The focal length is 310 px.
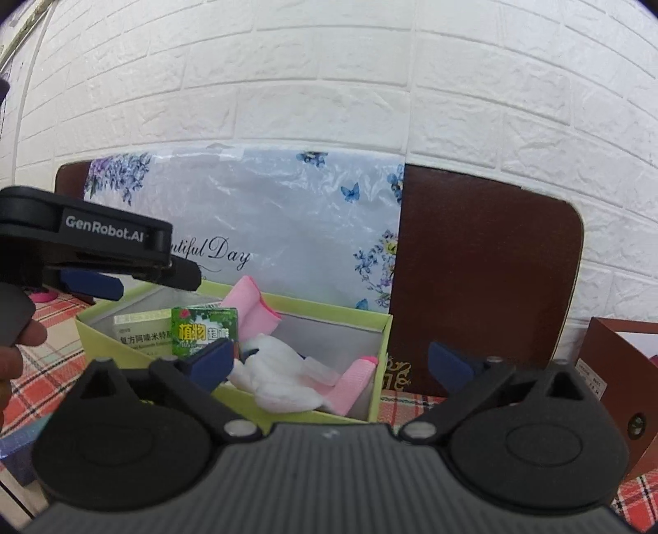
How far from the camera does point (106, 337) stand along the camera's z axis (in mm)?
195

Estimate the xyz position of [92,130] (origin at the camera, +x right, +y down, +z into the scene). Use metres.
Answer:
(-0.422, -0.243, 0.377)

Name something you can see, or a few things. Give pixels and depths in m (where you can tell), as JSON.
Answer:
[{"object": "white brick-pattern wall", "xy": [329, 82], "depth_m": 0.293}, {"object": "brown paper bag", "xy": [617, 370]}, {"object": "brown headboard", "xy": [485, 279], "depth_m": 0.280}]

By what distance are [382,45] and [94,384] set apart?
0.370 metres

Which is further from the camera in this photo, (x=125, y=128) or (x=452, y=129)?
(x=125, y=128)

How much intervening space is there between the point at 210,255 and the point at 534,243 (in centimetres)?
35.7

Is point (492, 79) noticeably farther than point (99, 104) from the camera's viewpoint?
No

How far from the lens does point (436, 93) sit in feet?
0.892

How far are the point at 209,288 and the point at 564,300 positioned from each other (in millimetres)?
408

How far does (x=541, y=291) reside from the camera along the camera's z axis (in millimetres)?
267

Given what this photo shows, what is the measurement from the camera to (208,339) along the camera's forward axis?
243 mm

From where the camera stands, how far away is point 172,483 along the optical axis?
0.037 meters

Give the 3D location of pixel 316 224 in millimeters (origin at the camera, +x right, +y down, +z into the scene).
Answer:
(-14, -44, 305)

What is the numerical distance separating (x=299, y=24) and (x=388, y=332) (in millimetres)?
362

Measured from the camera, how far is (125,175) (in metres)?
0.346

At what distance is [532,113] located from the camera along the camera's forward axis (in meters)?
0.250

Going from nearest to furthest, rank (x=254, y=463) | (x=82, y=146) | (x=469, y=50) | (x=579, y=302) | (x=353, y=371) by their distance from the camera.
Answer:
(x=254, y=463)
(x=353, y=371)
(x=469, y=50)
(x=579, y=302)
(x=82, y=146)

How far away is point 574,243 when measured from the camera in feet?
0.820
